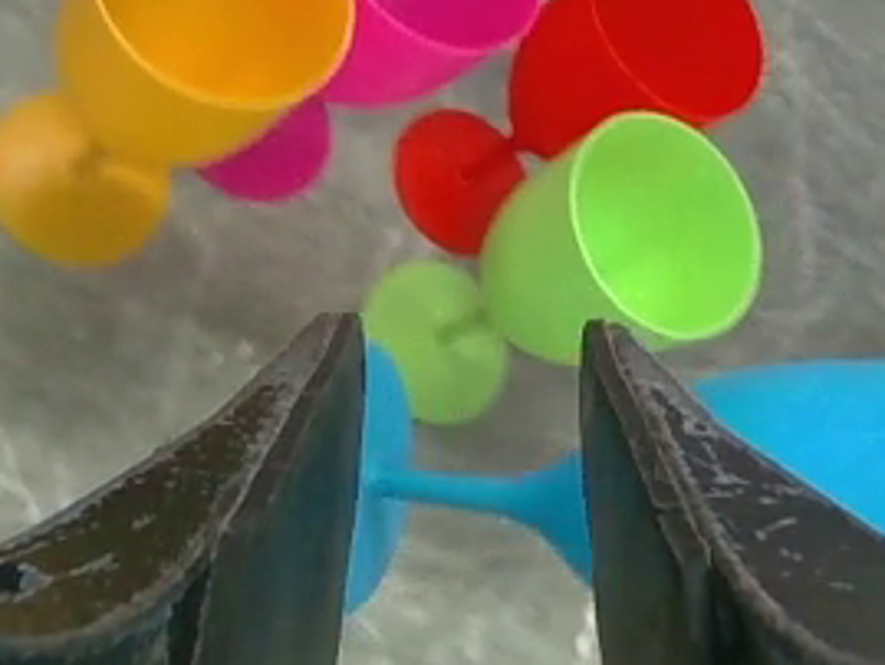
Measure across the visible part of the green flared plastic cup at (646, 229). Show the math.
Real size ≈ 10.2 cm
Edge pixels: (481, 258), (753, 212)
Size in pixels = sqrt((753 - 481)^2 + (258 - 212)^2) = 276 px
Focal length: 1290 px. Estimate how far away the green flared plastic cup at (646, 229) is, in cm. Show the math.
Depth = focal length * real size / size in pixels = 1290 * 10.2 / 276 = 47.7 cm
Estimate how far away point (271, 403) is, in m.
0.120
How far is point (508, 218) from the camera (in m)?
0.465
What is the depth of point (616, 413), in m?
0.123
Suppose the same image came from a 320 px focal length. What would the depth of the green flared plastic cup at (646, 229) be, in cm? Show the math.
Depth = focal length * real size / size in pixels = 320 * 10.2 / 276 = 11.8 cm
